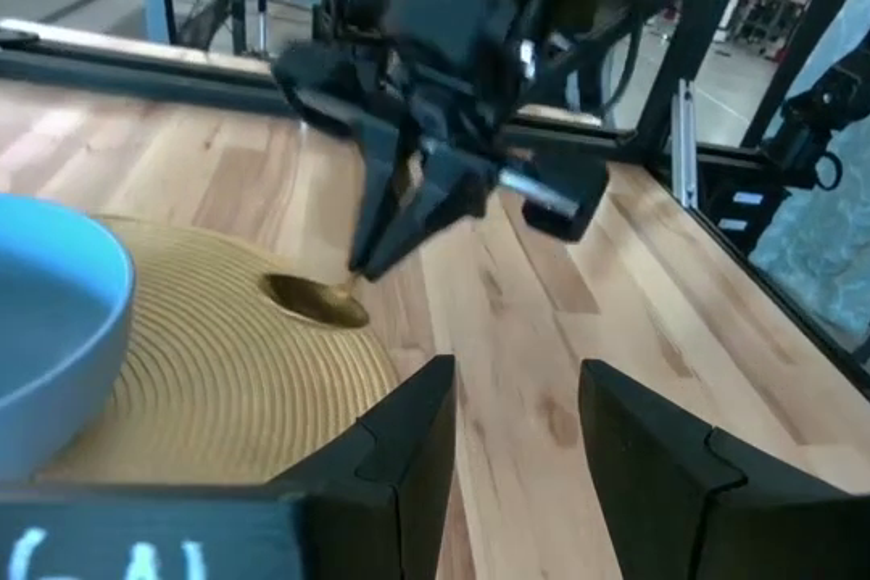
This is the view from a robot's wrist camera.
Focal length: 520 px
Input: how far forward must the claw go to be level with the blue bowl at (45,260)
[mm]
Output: 143 mm
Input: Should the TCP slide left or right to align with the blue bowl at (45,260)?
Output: left
